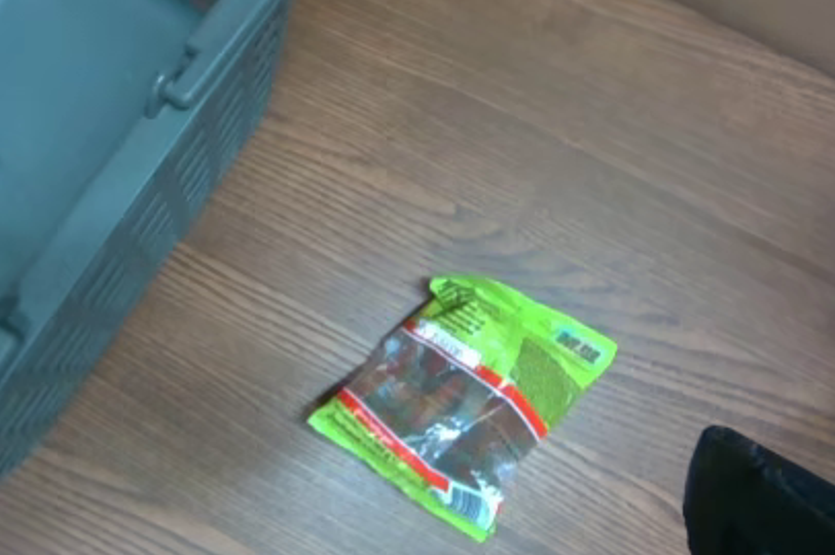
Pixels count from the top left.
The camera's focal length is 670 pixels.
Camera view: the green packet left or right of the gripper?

Right

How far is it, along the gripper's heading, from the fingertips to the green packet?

28.5 cm

